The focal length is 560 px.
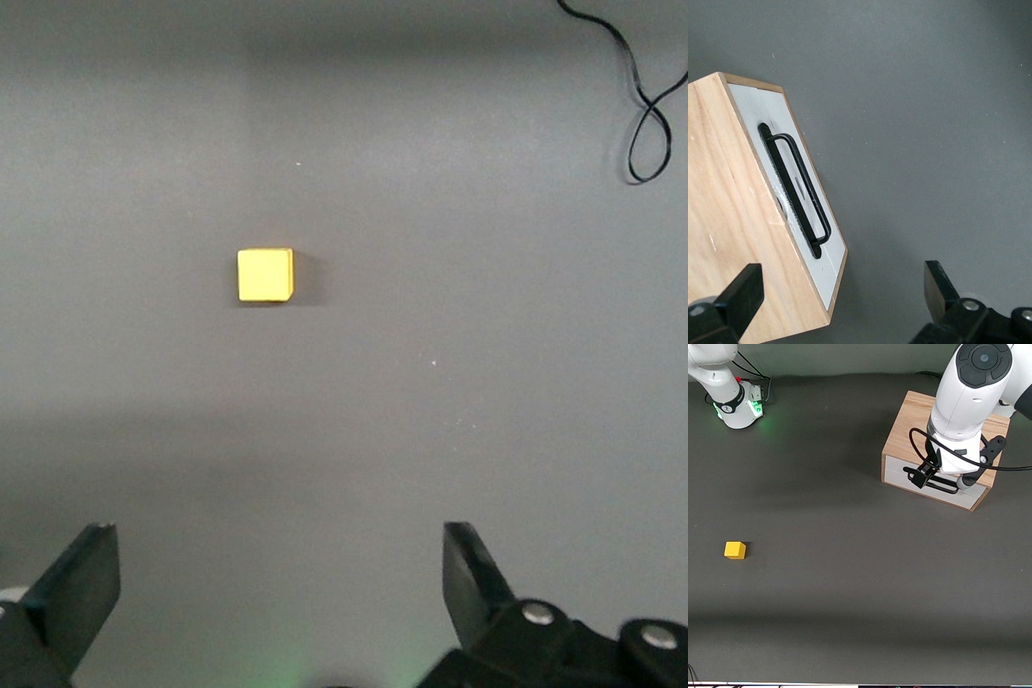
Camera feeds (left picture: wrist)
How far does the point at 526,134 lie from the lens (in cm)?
57.2

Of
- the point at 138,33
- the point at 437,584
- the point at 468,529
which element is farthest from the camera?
the point at 437,584

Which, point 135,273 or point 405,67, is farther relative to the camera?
point 135,273

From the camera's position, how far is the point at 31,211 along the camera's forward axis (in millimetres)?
593

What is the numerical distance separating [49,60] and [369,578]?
68.2 centimetres

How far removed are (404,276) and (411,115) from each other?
0.16 meters

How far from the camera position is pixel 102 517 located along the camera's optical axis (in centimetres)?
65.9

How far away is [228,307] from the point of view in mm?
609

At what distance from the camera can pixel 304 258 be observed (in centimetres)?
59.8

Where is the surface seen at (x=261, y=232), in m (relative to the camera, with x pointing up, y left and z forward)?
(0.120, 0.089, 0.594)

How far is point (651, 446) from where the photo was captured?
0.63 metres

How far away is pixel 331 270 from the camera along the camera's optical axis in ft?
1.97

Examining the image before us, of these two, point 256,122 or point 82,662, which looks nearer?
point 256,122

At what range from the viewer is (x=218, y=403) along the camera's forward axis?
63.0 cm

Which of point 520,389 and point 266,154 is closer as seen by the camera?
point 266,154

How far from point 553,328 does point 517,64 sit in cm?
27.0

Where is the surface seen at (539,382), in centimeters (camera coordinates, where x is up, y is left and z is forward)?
(-4.1, -21.2, 61.9)

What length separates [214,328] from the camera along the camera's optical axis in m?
0.61

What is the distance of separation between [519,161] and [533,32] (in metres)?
0.12

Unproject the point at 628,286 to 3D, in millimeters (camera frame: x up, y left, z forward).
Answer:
(59, -297, 599)

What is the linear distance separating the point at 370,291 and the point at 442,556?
12.75 inches

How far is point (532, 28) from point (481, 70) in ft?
0.20

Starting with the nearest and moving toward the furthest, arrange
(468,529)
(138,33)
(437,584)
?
(468,529) < (138,33) < (437,584)
